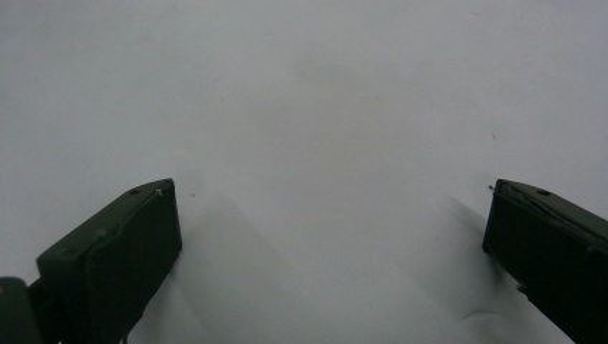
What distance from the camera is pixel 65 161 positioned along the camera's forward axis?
0.357 feet

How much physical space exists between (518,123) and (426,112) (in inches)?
1.34

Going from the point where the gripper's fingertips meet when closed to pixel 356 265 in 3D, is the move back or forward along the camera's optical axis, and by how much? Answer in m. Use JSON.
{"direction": "back", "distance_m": 0.020}

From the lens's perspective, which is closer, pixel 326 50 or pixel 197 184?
pixel 197 184

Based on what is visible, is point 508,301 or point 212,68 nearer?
point 508,301

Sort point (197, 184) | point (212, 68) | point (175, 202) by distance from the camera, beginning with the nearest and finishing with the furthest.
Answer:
point (175, 202)
point (197, 184)
point (212, 68)

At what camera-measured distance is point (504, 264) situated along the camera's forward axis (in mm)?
81

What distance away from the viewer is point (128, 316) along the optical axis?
0.207ft

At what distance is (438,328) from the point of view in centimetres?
8.5

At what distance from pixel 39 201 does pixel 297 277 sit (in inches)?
3.50

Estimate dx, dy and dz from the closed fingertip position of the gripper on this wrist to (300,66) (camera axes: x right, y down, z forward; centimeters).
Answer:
(-1.0, -5.2, 1.6)

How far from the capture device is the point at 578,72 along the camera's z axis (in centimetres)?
12.7

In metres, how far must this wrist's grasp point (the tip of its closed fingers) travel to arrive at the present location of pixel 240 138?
0.038

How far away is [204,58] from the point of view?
0.429ft

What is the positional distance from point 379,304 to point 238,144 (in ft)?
0.228

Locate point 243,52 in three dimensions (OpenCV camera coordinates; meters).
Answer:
(-0.025, -0.051, 0.132)

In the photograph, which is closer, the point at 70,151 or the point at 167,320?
the point at 167,320

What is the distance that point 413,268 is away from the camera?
9.2cm

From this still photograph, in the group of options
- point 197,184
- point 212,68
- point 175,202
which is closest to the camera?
point 175,202

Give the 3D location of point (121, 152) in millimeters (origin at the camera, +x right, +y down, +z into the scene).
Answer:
(-65, -7, 110)

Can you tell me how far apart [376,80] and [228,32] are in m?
0.069

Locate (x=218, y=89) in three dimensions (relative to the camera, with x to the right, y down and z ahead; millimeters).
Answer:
(-33, -33, 123)

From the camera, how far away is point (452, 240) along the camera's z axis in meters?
0.096

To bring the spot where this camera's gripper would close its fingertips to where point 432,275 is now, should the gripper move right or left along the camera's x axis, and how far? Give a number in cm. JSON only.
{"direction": "right", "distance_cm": 2.9}

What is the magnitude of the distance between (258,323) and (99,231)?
0.159ft

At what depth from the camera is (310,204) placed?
101 mm
